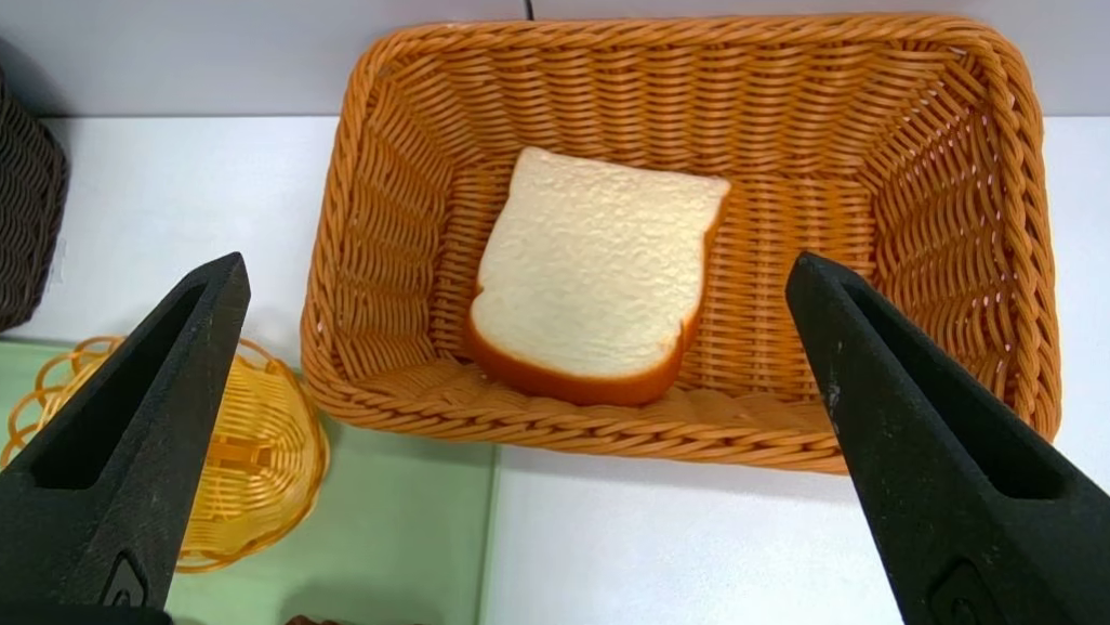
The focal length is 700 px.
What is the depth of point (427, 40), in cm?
34.5
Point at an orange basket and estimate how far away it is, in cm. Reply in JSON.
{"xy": [860, 115], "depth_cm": 33.2}
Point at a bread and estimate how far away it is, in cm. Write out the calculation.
Pixel: (591, 272)
Edge pixels: (484, 252), (700, 303)
Span in the image = √((700 - 484)² + (303 - 252)²) = 222 px
Real span ≈ 10.1 cm
Depth = focal length · real span / span in the image = 700 · 10.1 / 222 = 31.8 cm
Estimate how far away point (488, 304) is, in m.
0.318
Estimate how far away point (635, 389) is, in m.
0.293
